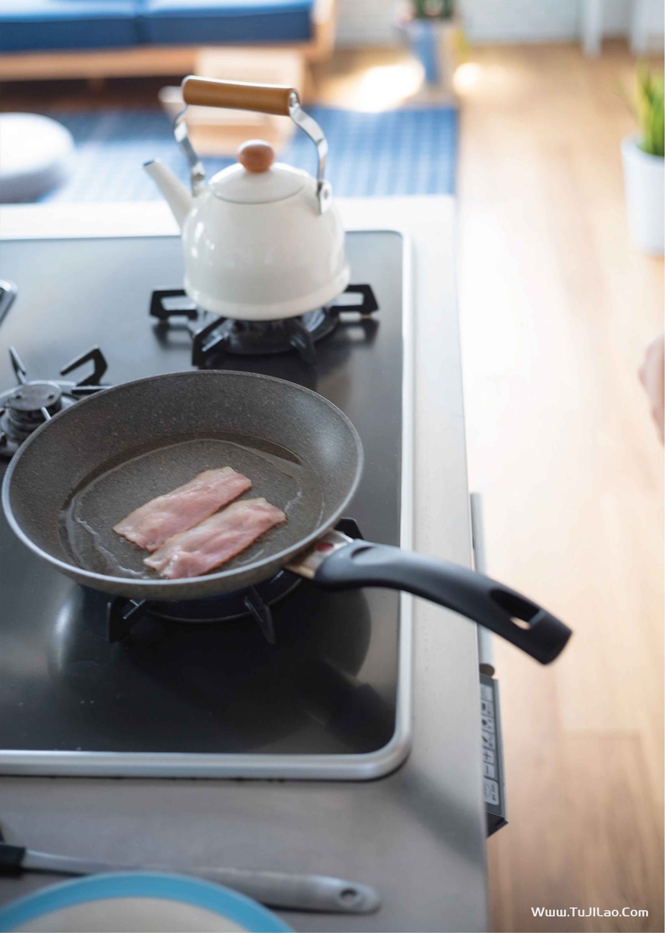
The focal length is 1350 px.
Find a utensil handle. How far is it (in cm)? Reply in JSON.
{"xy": [235, 879], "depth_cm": 82.5}
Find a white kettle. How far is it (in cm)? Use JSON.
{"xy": [255, 217], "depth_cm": 118.3}
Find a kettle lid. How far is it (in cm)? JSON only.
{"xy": [256, 177], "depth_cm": 119.9}
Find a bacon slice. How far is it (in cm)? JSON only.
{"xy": [214, 539], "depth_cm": 98.4}
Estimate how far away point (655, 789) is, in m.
1.60
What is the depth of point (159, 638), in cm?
96.1
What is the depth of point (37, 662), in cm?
95.2
